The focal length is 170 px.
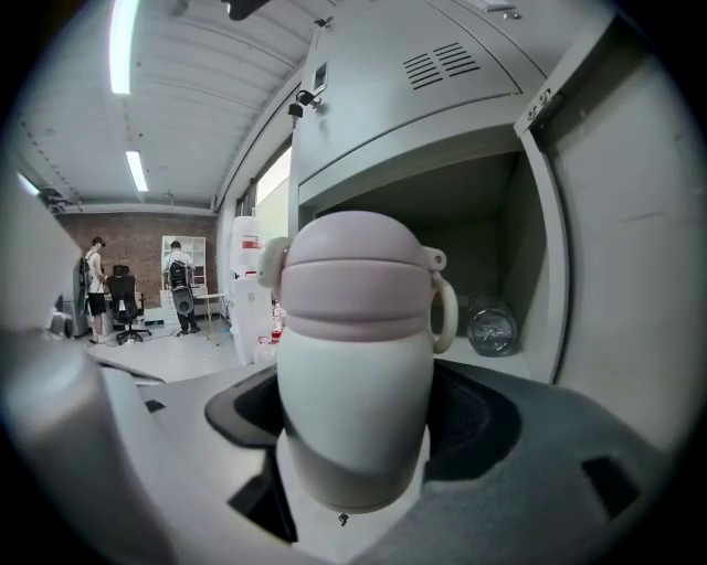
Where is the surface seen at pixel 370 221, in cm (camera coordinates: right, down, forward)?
(0.7, -2.6, 7.2)

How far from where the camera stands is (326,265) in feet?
0.22

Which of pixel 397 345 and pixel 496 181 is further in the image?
pixel 496 181

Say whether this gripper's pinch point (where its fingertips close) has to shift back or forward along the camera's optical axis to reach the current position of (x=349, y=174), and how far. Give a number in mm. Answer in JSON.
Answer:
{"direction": "forward", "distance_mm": 46}

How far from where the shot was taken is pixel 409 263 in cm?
7.4

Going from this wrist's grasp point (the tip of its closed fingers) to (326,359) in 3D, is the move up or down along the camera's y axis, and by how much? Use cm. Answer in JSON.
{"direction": "up", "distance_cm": 1.9}

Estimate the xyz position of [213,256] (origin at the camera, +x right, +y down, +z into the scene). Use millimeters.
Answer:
(-3240, -525, 3151)

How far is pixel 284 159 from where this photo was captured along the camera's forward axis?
5.698ft

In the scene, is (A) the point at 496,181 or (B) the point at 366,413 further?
(A) the point at 496,181

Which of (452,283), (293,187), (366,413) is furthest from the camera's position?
(452,283)

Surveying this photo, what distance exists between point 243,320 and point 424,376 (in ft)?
4.15

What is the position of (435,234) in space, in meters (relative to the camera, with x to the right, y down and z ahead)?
(0.252, -0.139, 0.478)

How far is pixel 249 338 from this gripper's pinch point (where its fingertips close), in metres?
1.24

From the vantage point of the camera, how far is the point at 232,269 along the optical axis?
109.6 centimetres

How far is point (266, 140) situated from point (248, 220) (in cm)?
140.6

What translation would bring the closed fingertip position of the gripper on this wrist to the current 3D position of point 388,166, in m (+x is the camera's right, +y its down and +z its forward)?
(0.037, -0.154, 0.024)

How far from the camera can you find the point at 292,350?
0.07 meters

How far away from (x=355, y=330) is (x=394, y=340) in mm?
19

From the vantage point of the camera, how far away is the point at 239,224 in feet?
3.56

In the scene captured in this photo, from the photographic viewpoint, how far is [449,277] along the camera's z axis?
1.509 feet

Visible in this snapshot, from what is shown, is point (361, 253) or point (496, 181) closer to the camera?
point (361, 253)

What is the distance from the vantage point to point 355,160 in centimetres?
14.7

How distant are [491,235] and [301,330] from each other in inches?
20.38

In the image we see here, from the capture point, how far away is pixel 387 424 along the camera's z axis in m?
0.06

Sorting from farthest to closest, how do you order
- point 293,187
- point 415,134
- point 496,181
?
point 293,187 → point 496,181 → point 415,134

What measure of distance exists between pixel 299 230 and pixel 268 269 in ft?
0.50

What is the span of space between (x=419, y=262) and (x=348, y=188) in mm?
133
